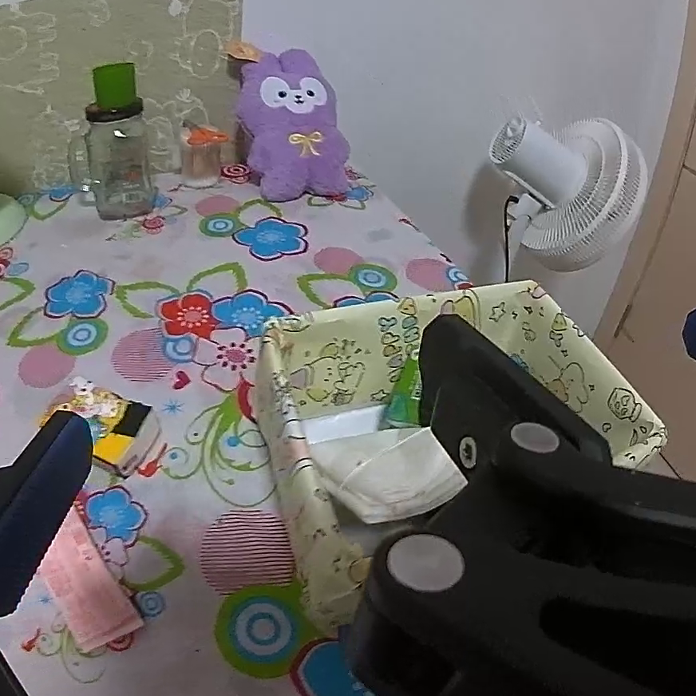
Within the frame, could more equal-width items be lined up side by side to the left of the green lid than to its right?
No
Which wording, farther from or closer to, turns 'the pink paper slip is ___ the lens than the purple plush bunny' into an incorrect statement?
Farther from
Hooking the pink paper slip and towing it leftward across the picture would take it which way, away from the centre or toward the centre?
Away from the centre
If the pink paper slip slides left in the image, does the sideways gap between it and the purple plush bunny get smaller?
No
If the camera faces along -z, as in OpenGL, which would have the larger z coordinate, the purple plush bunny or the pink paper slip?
The pink paper slip
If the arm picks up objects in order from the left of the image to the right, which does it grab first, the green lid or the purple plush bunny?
The green lid
